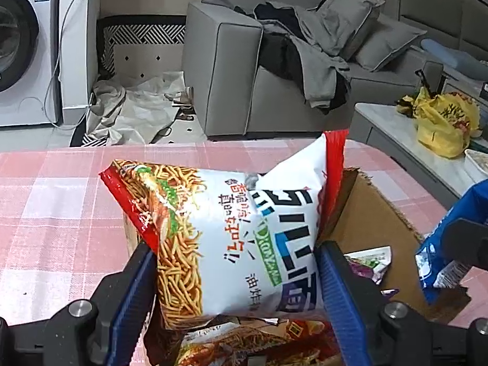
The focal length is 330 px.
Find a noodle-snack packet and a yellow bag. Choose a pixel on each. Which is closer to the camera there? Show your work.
Noodle-snack packet: pixel (231, 238), depth: about 10.5 cm
Yellow bag: pixel (445, 119), depth: about 98.8 cm
Depths: 10.5 < 98.8
Closer to the camera: noodle-snack packet
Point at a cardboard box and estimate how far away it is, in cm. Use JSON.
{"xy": [366, 221], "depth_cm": 33.5}
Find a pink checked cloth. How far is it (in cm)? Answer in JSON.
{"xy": [26, 234], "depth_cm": 35.5}
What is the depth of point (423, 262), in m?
0.168
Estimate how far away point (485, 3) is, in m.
3.036
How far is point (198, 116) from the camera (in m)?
1.959
